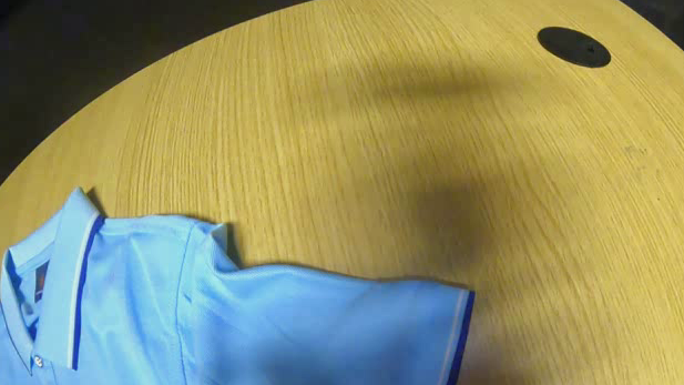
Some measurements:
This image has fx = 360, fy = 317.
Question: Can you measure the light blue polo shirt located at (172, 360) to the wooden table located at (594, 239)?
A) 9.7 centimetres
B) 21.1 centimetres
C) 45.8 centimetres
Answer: B

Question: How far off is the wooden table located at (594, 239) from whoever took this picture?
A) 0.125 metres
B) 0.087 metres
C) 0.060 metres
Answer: A

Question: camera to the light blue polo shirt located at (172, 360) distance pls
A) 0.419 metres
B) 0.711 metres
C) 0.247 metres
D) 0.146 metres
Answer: D

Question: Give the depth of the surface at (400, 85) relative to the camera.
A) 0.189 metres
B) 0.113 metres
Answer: A

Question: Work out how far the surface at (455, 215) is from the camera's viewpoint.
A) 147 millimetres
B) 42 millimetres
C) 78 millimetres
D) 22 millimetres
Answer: A

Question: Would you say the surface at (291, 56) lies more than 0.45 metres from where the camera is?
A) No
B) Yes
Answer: A

